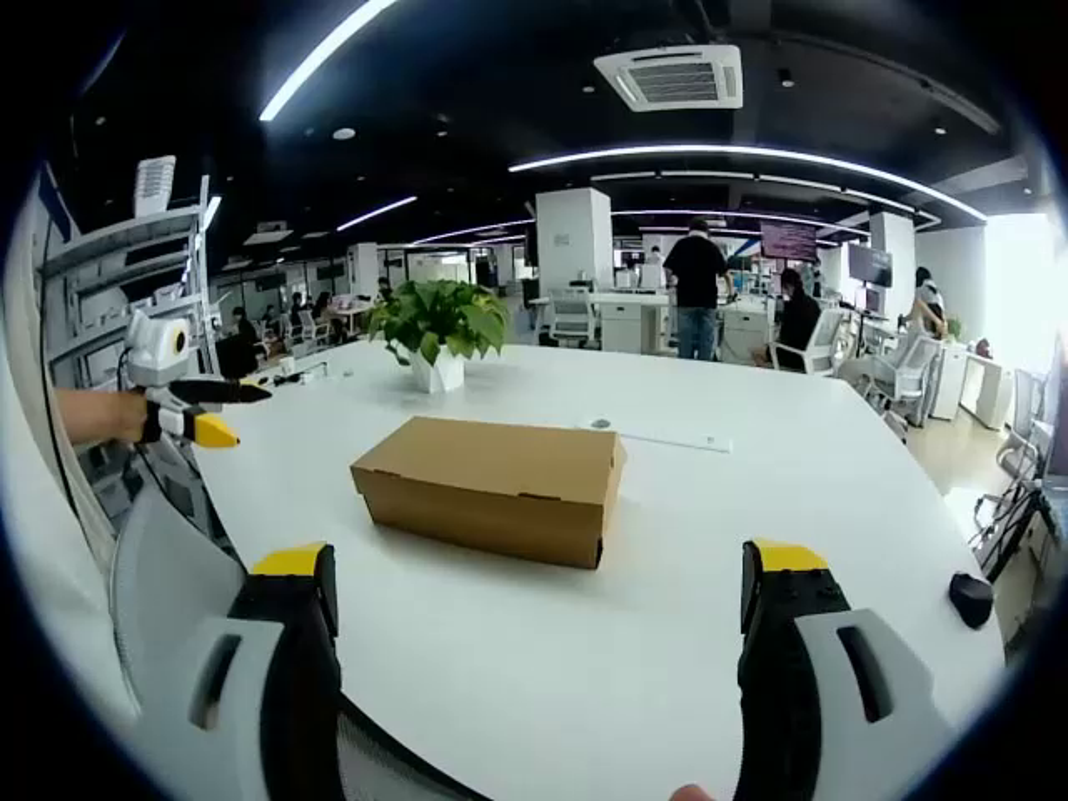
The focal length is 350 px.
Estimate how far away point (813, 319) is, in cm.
188.8
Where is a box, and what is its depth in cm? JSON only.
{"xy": [513, 491], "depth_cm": 32.7}
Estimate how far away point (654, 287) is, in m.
5.247
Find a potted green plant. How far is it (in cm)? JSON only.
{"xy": [443, 321], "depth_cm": 80.9}
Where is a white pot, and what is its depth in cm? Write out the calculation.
Location: (443, 376)
Endpoints: (415, 375), (462, 366)
Size in pixels = √((462 − 415)² + (375 − 366)²) = 48 px
Actual size ≈ 13.0 cm
Depth = focal length × actual size ÷ size in pixels = 350 × 13.0 ÷ 48 = 94.8 cm
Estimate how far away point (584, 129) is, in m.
3.041
